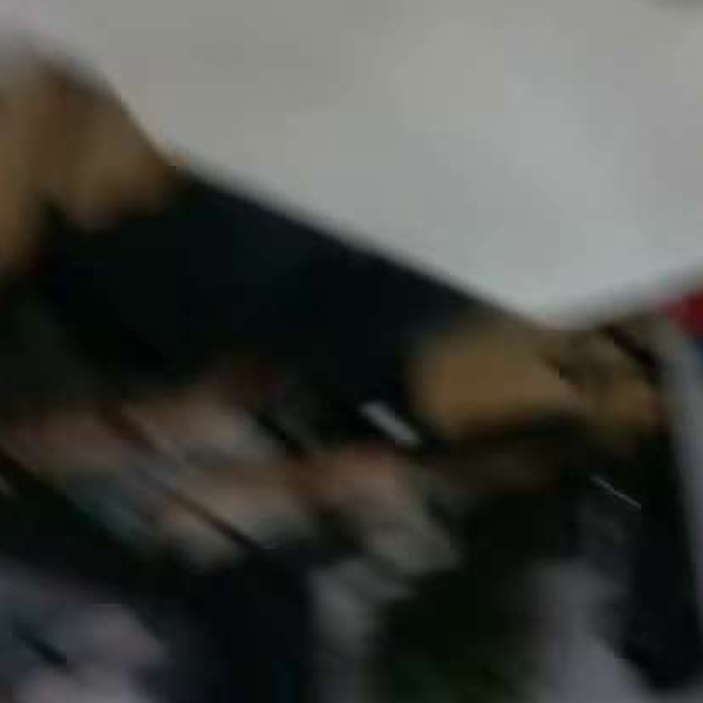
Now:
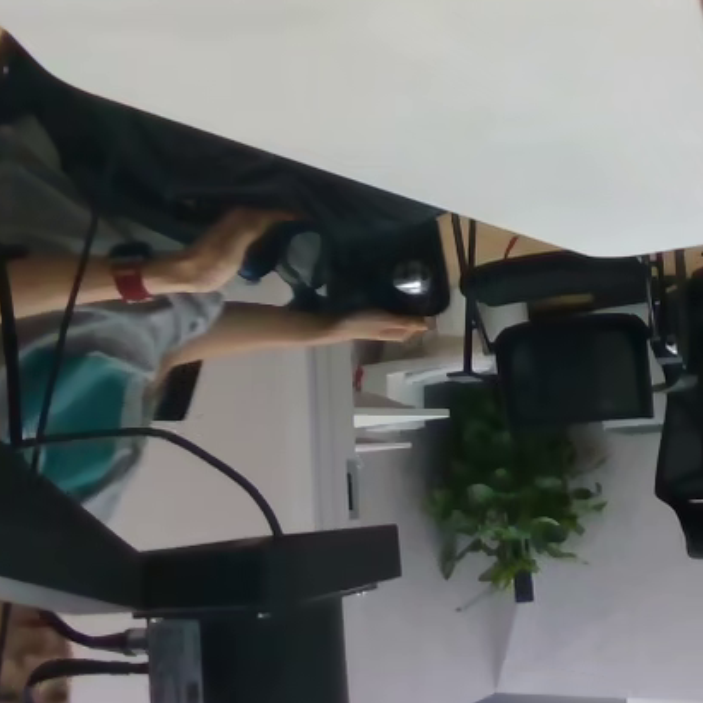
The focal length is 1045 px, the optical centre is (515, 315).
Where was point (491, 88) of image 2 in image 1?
[447, 122]
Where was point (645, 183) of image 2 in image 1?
[574, 221]
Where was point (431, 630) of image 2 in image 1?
out of view
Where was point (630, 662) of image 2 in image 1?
out of view
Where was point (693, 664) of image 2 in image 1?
out of view
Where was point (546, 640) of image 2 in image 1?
out of view
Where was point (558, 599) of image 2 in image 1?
out of view
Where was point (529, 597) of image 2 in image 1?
out of view
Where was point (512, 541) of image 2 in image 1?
out of view
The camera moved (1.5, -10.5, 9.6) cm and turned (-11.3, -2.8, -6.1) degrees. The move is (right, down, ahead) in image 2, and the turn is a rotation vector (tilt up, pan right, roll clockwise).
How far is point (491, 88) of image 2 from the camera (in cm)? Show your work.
Same point in image 1: (447, 122)
Lens distortion: small
Corrected for the turn = (447, 122) rotated by (11.3, 2.8, 6.1) degrees = (529, -105)
Disparity in y = -105 − 88 = -193 px
Pixels from centre = -105 − 315 = -420 px
Depth = (focal length × move down − pixels from centre × move ahead) ÷ disparity = (1045 × (-10.5) − (-420) × 9.6) ÷ (-193) = (-10972.5 − (-4032)) ÷ (-193) = -6940.5 ÷ (-193) = 36.0 cm
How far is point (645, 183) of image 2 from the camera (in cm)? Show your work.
Same point in image 1: (574, 221)
Lens distortion: small
Corrected for the turn = (574, 221) rotated by (11.3, 2.8, 6.1) degrees = (650, 16)
Disparity in y = 16 − 183 = -167 px
Pixels from centre = 16 − 315 = -299 px
Depth = (focal length × move down − pixels from centre × move ahead) ÷ disparity = (1045 × (-10.5) − (-299) × 9.6) ÷ (-167) = (-10972.5 − (-2870.4)) ÷ (-167) = -8102.1 ÷ (-167) = 48.5 cm
